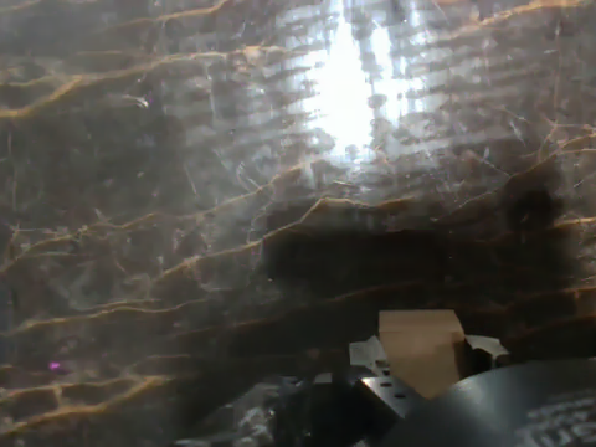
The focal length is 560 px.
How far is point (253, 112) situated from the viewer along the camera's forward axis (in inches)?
10.63

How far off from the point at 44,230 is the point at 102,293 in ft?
0.136

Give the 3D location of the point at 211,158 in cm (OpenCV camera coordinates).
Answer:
(-4.2, -3.2, 27.4)

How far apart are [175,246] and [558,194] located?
191 millimetres

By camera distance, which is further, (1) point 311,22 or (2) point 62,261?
(2) point 62,261

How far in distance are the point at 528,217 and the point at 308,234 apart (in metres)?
0.110

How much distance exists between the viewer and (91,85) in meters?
0.269

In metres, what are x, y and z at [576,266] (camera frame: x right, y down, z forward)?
(0.141, 0.022, 0.279)

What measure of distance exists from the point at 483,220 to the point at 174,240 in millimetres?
154

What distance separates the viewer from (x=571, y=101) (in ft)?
0.873

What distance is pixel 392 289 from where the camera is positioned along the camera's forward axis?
0.284 m

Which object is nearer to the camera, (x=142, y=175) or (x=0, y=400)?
(x=142, y=175)

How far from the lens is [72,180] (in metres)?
0.277

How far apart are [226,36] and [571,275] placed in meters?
0.206

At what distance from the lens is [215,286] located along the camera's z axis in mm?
285

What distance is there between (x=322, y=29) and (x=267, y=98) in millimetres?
41

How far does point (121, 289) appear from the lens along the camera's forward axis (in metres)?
0.286

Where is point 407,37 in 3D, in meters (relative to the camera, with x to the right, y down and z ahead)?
(0.052, -0.087, 0.263)

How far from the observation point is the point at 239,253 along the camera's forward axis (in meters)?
0.282

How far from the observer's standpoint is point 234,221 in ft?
0.916
